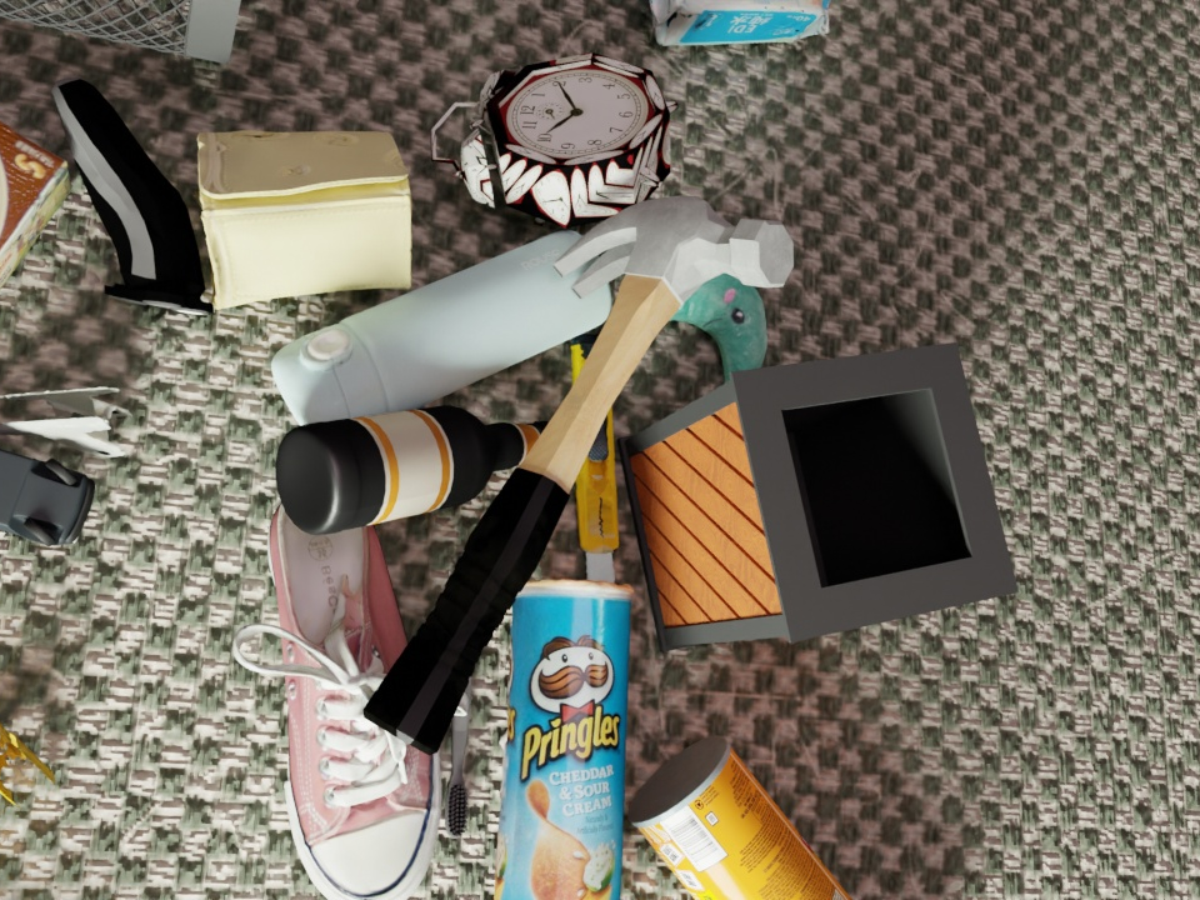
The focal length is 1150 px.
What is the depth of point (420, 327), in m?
0.66
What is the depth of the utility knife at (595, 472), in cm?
73.5
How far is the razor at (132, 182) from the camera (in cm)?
66.1
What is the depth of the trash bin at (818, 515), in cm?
68.0
